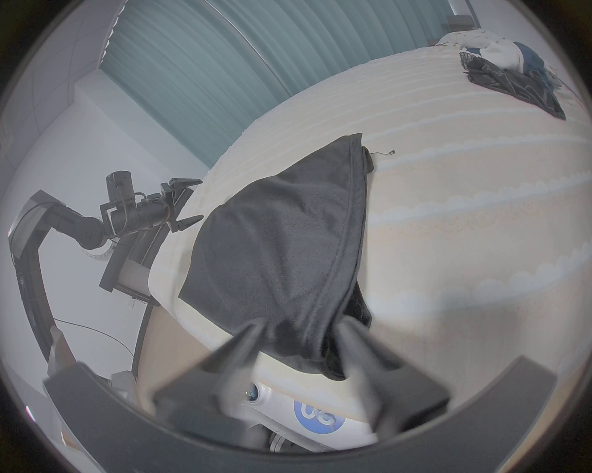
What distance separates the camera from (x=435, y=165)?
12.4 cm

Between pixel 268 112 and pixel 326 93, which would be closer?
pixel 326 93

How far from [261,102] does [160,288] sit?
5.756 ft

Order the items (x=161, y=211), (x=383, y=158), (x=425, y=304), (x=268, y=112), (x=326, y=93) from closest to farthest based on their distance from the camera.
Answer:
(x=425, y=304) < (x=383, y=158) < (x=161, y=211) < (x=326, y=93) < (x=268, y=112)

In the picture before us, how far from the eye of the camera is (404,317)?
0.090 m

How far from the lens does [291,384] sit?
107mm

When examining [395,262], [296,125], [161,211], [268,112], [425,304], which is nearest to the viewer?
[425,304]

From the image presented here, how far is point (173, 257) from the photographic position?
420mm

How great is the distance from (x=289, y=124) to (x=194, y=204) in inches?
19.13

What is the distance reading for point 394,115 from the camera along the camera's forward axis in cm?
19.9

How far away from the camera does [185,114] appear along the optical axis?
54.66 inches

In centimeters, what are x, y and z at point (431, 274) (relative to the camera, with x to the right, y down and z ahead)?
(9.7, 2.7, 9.1)

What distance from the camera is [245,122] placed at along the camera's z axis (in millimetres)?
1501

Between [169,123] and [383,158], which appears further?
[169,123]

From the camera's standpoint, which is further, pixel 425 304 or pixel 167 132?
pixel 167 132

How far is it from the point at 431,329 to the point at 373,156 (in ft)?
0.637

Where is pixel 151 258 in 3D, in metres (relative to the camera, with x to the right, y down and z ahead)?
(-1.740, 0.264, 1.520)

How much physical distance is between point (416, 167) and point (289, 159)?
0.231 m

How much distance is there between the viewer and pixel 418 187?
4.97 inches

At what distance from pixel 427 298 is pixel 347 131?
0.276 meters

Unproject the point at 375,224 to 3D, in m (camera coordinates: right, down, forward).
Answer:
(0.073, -0.012, 0.137)

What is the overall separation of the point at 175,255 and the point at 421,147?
2.004ft

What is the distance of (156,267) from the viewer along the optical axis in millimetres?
505
